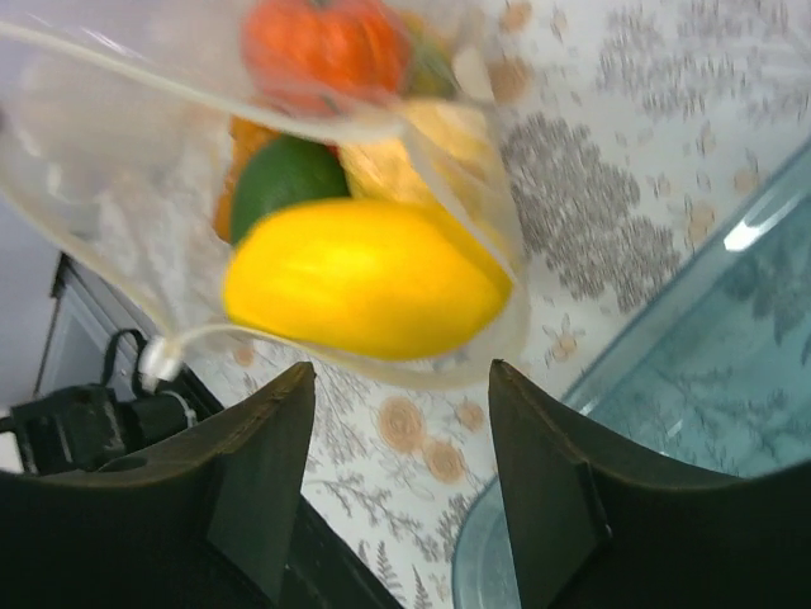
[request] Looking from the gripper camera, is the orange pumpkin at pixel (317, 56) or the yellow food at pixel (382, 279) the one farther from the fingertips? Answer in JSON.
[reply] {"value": "orange pumpkin"}
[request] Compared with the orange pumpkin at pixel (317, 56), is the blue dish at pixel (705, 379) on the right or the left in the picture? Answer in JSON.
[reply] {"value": "right"}
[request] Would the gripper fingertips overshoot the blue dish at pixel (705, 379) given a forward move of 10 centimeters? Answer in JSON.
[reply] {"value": true}
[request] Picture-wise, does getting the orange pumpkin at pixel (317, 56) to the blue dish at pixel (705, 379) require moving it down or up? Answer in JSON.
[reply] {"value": "down"}
